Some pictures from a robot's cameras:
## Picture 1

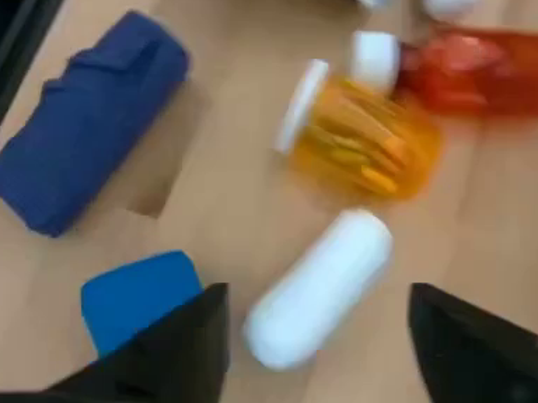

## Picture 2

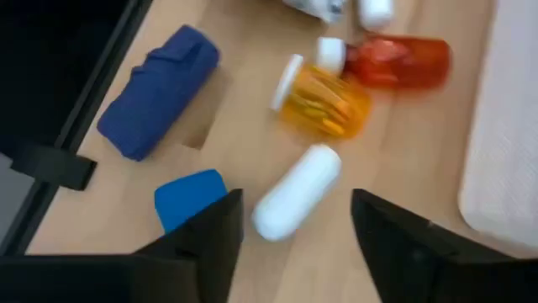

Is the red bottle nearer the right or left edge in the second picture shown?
Right
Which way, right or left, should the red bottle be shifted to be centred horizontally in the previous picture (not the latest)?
Left
